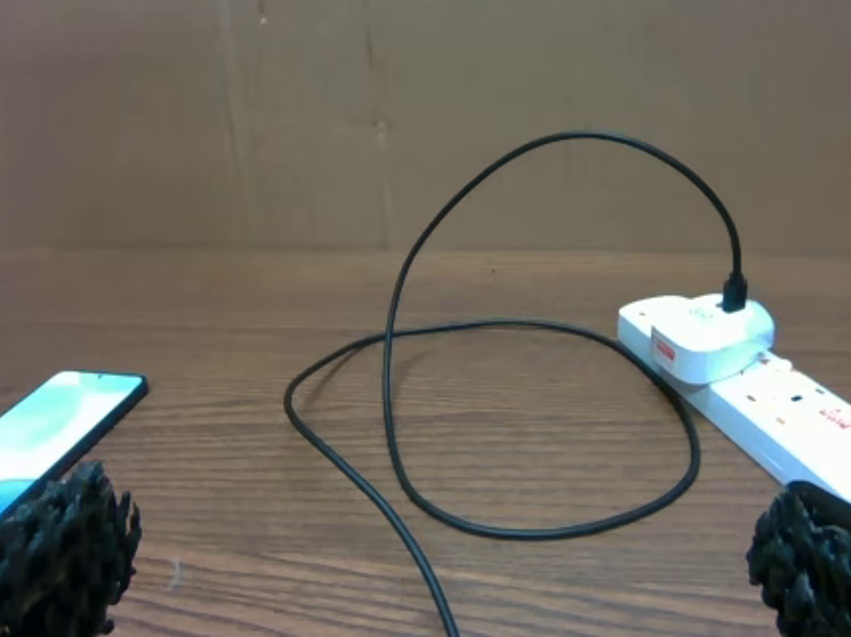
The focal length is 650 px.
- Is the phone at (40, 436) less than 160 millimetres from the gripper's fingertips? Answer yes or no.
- No.
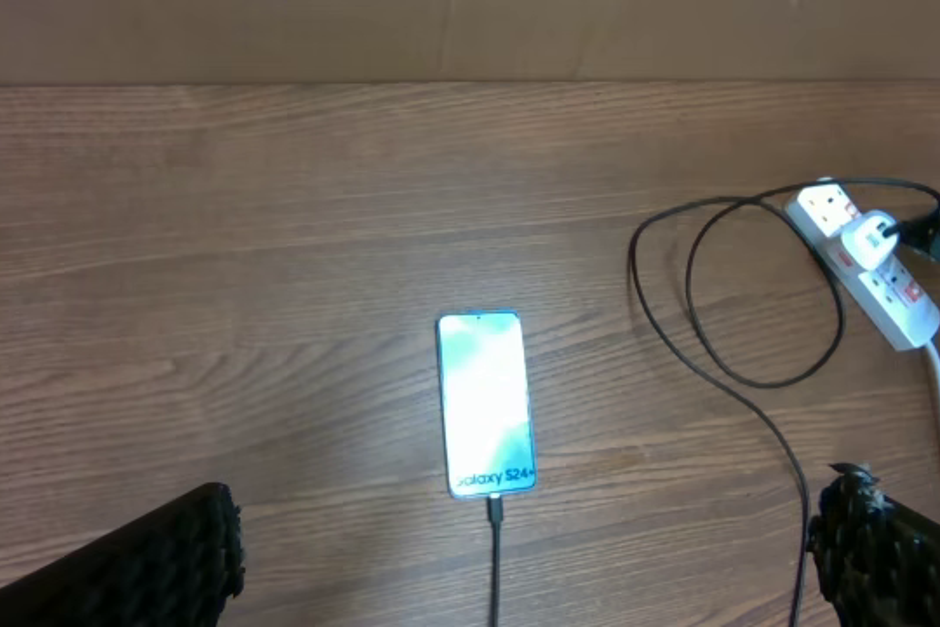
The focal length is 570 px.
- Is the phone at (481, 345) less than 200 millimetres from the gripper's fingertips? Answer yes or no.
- No.
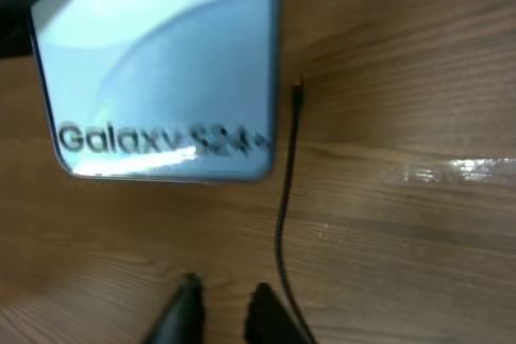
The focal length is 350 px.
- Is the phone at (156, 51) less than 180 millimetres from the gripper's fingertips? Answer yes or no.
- Yes.
